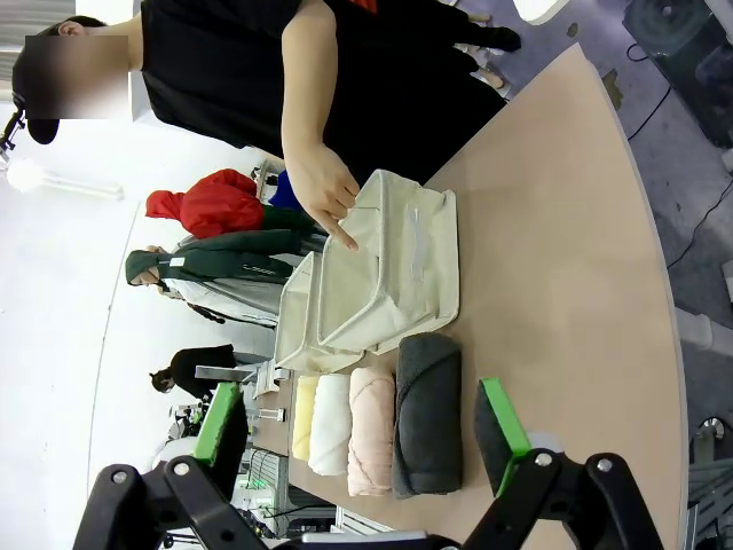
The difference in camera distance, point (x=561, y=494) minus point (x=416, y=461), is -379 mm.
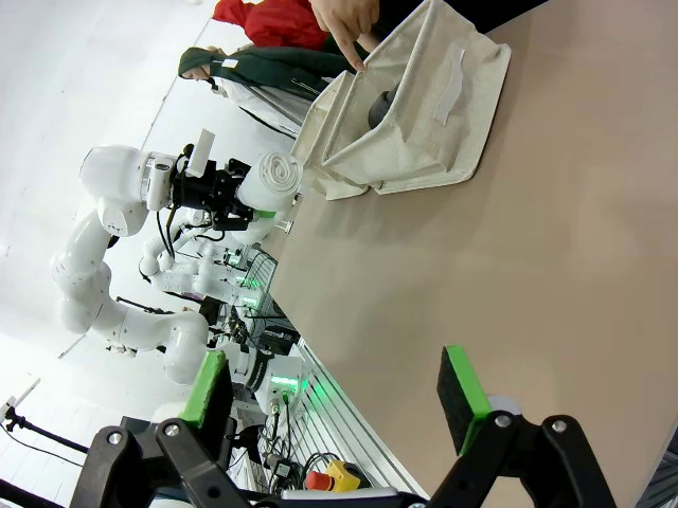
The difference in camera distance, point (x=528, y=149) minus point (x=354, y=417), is -413 mm.
